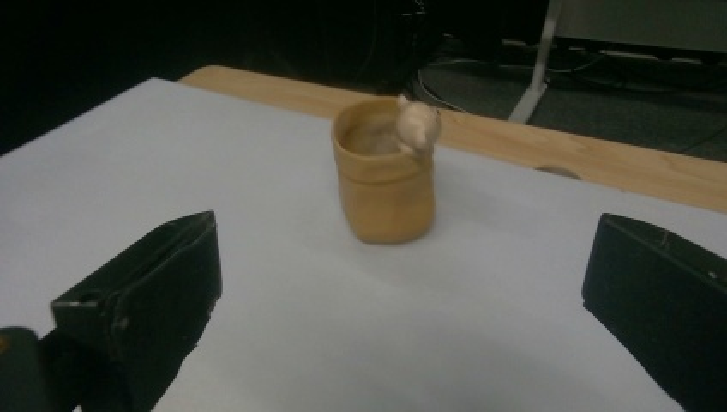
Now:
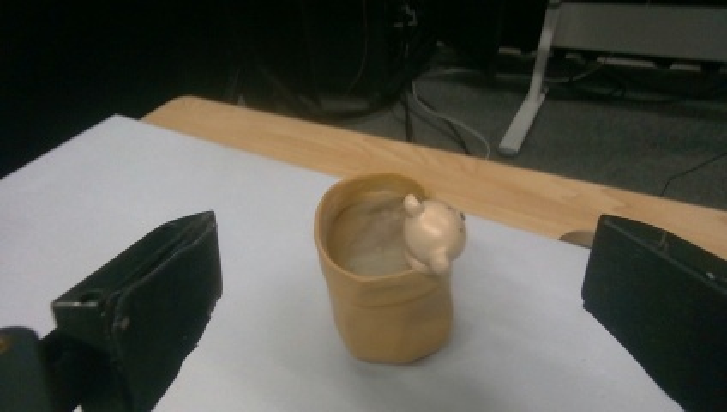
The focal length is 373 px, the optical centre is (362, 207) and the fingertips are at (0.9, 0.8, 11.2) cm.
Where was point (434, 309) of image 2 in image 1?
[419, 194]
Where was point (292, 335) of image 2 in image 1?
[308, 227]
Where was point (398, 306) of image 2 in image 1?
[391, 184]
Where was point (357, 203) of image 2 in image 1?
[363, 123]
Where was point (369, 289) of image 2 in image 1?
[370, 166]
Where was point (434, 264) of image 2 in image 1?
[416, 143]
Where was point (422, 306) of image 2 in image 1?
[410, 188]
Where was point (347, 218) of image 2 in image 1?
[355, 136]
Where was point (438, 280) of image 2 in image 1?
[421, 164]
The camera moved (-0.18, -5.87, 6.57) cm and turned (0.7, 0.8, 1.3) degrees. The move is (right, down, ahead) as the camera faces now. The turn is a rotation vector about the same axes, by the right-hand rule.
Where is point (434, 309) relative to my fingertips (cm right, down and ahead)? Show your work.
Match in image 1: (419, 194)
Lens distortion: small
With the camera's turn undone = (419, 194) rotated by (-0.7, -0.8, -1.3) degrees = (413, 197)
Disparity in y = 197 − 309 = -112 px
Pixels from centre = 197 − 207 = -10 px
Depth = (focal length × move down − pixels from centre × move ahead) / disparity = (373 × (-5.87) − (-10) × 6.57) / (-112) = (-2189.51 − (-65.7)) / (-112) = -2123.81 / (-112) = 19.0 cm
Right of the camera = (x − centre x) × depth / focal length = (434 − 362) × 19.0 / 373 = 3.7 cm
Down from the camera = (y − centre y) × depth / focal length = (309 − 207) × 19.0 / 373 = 5.2 cm
Offset = (right, down, depth) − fingertips = (3.7, 5.2, 19.0) − (0.9, 0.8, 11.2) = (2.8, 4.4, 7.8) cm
Would closing now pinch that exact spot? no
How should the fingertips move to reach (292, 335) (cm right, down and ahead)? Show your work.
Match in image 1: (308, 227)
Lens distortion: small
With the camera's turn undone = (308, 227) rotated by (-0.7, -0.8, -1.3) degrees = (303, 233)
Disparity in y = 233 − 335 = -102 px
Pixels from centre = 233 − 207 = 26 px
Depth = (focal length × move down − pixels from centre × move ahead) / disparity = (373 × (-5.87) − 26 × 6.57) / (-102) = (-2189.51 − 170.82) / (-102) = -2360.33 / (-102) = 23.1 cm
Right of the camera = (x − centre x) × depth / focal length = (292 − 362) × 23.1 / 373 = -4.3 cm
Down from the camera = (y − centre y) × depth / focal length = (335 − 207) × 23.1 / 373 = 7.9 cm
Offset = (right, down, depth) − fingertips = (-4.3, 7.9, 23.1) − (0.9, 0.8, 11.2) = (-5.2, 7.1, 11.9) cm
Would closing now pinch that exact spot? no
